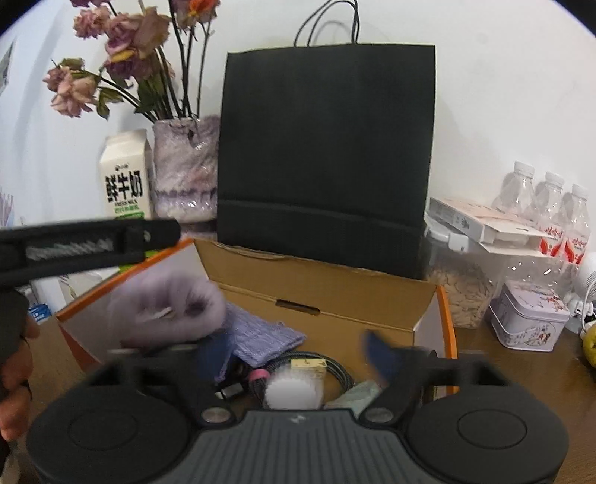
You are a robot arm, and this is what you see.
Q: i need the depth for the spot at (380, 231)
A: Roughly 28.8 cm.
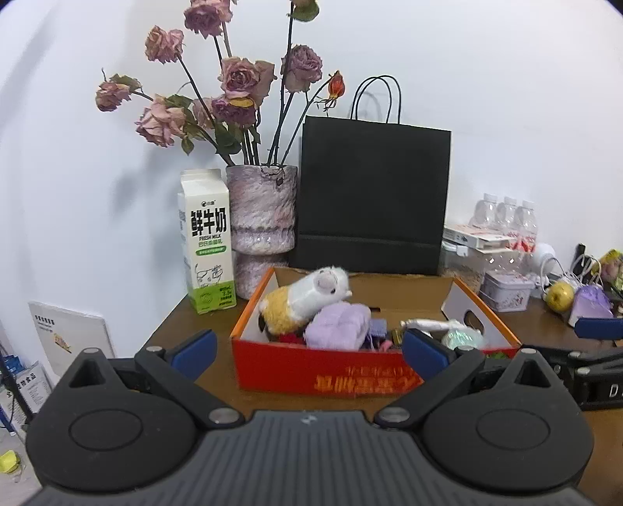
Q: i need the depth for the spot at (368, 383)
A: Roughly 28.1 cm.
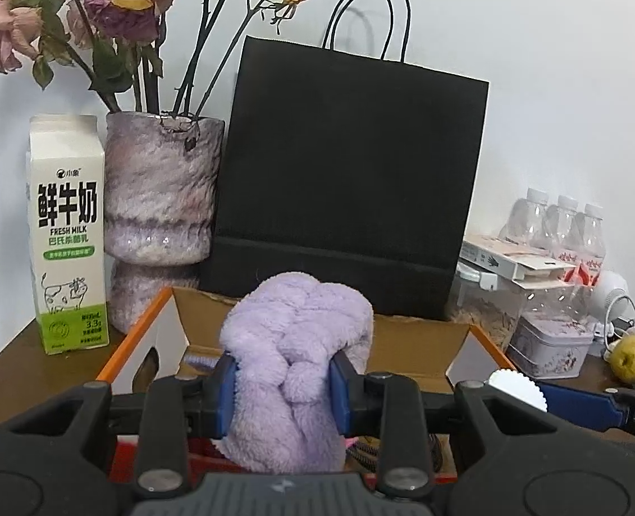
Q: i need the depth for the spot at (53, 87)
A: Roughly 42.8 cm.
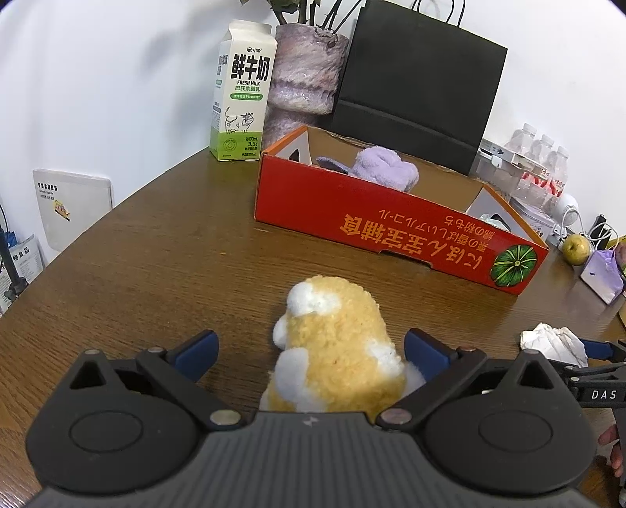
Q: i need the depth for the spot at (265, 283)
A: Roughly 22.1 cm.
